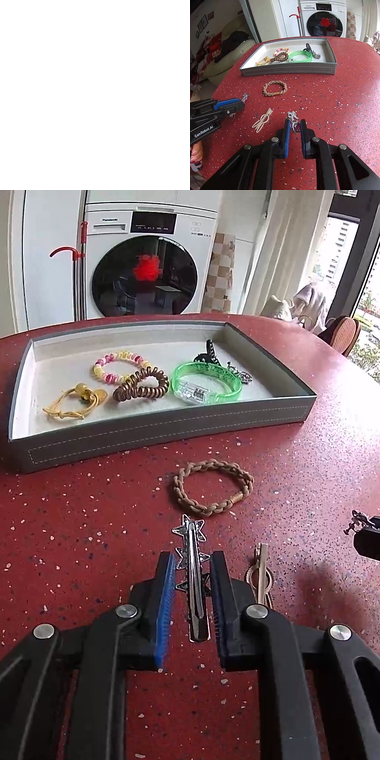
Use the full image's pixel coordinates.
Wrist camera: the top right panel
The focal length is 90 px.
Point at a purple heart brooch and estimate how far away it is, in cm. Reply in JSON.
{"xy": [295, 126], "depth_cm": 12.2}
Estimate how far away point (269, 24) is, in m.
0.716
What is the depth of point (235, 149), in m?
0.139
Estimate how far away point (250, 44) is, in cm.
85.7
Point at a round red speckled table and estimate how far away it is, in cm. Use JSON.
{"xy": [355, 102], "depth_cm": 15.9}
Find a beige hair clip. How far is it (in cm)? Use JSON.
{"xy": [262, 120], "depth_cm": 16.7}
